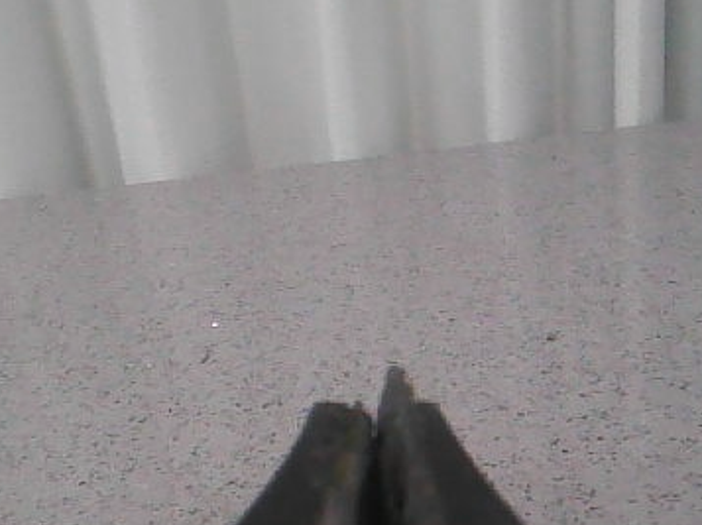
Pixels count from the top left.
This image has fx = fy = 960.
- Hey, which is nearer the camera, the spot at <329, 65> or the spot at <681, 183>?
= spot at <681, 183>
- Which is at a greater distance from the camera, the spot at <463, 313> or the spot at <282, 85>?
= spot at <282, 85>
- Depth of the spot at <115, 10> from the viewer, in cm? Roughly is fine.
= 76
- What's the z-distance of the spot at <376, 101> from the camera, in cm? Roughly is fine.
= 80
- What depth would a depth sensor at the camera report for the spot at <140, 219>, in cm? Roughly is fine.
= 73
